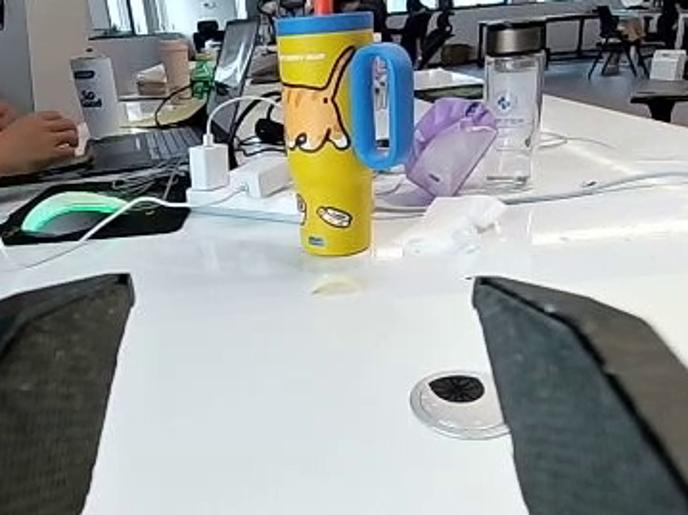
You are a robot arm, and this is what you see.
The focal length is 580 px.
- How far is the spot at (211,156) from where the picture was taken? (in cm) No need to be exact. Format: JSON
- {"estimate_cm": 68}
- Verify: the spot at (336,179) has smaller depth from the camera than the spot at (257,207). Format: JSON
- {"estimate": true}
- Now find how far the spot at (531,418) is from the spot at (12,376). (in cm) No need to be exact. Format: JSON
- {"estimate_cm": 7}
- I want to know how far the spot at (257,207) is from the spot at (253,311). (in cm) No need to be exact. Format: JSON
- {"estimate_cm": 23}
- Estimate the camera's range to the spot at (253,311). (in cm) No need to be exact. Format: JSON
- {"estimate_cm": 44}
